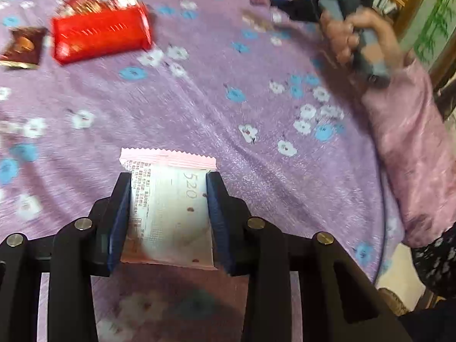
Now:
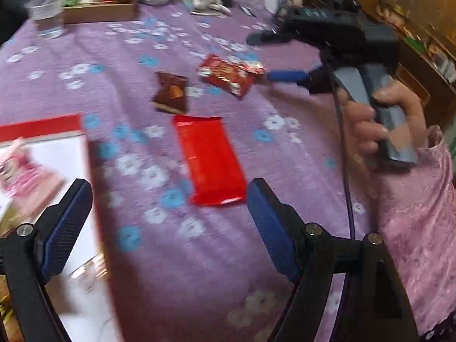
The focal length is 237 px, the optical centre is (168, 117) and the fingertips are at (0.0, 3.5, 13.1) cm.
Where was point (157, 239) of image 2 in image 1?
out of view
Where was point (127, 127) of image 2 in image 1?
out of view
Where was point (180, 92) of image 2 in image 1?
[30, 44]
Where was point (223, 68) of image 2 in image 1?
[87, 8]
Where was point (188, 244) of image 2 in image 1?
[28, 229]
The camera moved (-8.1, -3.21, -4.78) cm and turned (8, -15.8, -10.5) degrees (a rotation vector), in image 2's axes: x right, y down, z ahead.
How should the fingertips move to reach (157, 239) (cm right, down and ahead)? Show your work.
Same point in image 1: out of view, so can't triangulate
Depth by eye ≈ 17.5 cm
Right of the camera ≈ -0.9 cm
Down from the camera ≈ 9.9 cm
From the fingertips = (right, down, depth) − fingertips = (-0.9, 9.9, 17.5) − (0.0, 3.5, 13.1) = (-0.9, 6.4, 4.4) cm
Would the fingertips close on that exact spot? no
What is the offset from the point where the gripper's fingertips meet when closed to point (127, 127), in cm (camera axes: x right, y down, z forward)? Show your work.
Same point in image 1: out of view, so can't triangulate
Depth by eye ≈ 24.8 cm
Right of the camera = (x − centre x) × depth ÷ focal length = (127 − 168) × 24.8 ÷ 237 = -4.3 cm
Down from the camera = (y − centre y) × depth ÷ focal length = (127 − 117) × 24.8 ÷ 237 = 1.0 cm
From the fingertips = (right, down, depth) − fingertips = (-4.3, 1.0, 24.8) − (0.0, 3.5, 13.1) = (-4.3, -2.5, 11.7) cm
Would the fingertips close on that exact spot? no
